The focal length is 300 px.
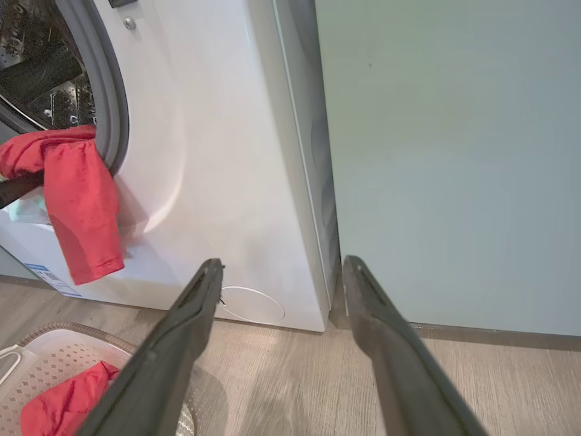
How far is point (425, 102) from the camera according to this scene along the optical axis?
0.199 meters

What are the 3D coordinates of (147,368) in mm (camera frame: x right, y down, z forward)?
(-30, 32, 60)

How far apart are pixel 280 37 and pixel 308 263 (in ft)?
0.762

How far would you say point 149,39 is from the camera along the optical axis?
0.705 ft

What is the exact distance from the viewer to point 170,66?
0.217m

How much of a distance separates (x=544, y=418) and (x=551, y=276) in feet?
0.725

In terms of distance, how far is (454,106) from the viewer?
0.198 m

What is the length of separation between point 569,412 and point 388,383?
49.8 cm

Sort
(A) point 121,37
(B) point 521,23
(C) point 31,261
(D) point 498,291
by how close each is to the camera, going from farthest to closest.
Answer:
(C) point 31,261 > (D) point 498,291 > (A) point 121,37 > (B) point 521,23

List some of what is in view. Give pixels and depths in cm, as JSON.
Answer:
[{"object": "pale green cabinet", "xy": [498, 152], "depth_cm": 21.4}, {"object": "washing machine", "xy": [207, 152], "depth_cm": 25.9}, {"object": "red clothes", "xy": [81, 206], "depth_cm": 31.8}]

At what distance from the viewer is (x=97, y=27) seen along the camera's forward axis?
8.71 inches

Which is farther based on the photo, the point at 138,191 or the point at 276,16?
the point at 138,191

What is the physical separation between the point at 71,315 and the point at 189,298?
73.9 cm

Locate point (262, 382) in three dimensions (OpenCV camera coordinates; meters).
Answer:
(-0.044, 0.256, 0.455)

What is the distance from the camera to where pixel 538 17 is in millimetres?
157

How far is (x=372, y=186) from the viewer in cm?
25.5

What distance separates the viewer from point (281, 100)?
8.69 inches
